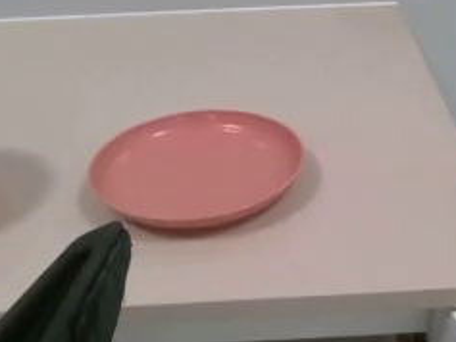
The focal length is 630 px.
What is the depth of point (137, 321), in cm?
40.4
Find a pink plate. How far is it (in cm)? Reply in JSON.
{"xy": [201, 168], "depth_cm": 52.8}
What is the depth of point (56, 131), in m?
0.583
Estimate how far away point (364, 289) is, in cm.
40.4
